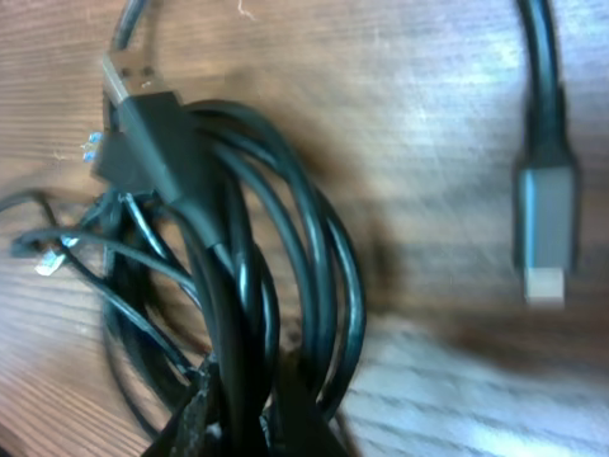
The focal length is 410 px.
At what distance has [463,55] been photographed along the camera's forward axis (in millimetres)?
96

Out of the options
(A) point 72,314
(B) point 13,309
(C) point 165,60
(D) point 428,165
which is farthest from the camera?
(B) point 13,309

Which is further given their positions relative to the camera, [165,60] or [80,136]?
[80,136]

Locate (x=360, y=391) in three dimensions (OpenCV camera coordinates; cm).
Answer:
(1.6, 4.8, 12.4)

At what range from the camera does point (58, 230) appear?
16.1cm

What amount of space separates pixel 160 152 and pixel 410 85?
0.203 ft

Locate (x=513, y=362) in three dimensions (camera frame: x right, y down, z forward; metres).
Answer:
(0.049, 0.032, 0.103)

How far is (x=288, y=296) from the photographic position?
0.423ft

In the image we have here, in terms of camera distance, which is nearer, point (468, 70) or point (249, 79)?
point (468, 70)

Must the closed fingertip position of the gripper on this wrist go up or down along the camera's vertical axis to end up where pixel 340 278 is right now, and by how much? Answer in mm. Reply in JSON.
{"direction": "up", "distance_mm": 21}

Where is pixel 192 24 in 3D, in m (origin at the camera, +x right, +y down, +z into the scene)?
(-0.036, -0.066, 0.130)

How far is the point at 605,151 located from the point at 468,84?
0.098ft

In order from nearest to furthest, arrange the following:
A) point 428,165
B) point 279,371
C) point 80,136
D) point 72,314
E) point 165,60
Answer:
point 279,371 → point 428,165 → point 165,60 → point 80,136 → point 72,314

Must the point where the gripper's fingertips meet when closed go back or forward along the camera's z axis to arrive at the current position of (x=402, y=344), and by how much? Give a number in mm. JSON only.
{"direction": "forward", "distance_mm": 21}

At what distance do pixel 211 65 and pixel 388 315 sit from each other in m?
0.093

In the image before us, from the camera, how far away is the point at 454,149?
10.1cm

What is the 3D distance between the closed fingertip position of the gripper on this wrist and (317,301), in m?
0.022

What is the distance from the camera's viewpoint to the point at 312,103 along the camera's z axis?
4.54 inches

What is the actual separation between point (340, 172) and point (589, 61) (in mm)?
57

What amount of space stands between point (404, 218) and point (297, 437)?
0.065 meters

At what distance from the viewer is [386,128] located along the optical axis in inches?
4.23

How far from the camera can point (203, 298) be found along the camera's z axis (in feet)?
0.303

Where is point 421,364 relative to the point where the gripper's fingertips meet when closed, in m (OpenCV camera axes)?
(0.041, 0.002, 0.019)

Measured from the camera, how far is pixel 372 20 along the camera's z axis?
10.4cm

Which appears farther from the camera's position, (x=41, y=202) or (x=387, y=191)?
(x=41, y=202)

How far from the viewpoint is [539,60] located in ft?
0.288

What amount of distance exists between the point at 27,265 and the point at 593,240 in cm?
24.0
